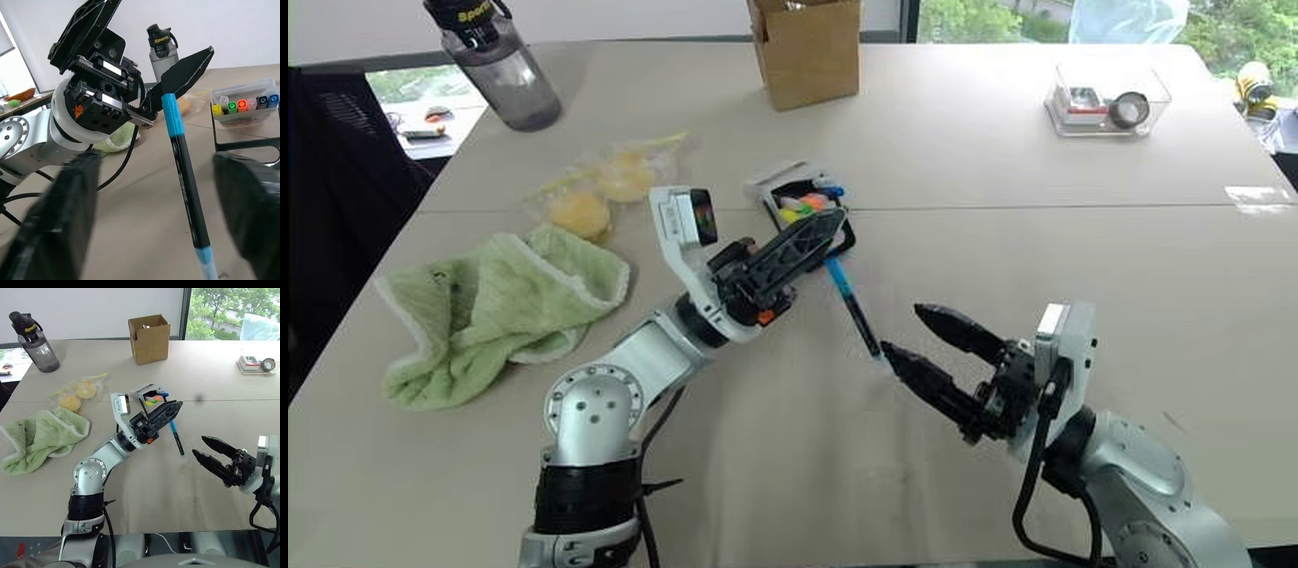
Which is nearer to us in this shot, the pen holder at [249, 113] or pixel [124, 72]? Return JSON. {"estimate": "pixel [124, 72]"}
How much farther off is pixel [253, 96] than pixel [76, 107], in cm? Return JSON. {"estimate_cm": 11.9}
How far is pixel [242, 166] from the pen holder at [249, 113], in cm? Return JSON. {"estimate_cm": 23.9}
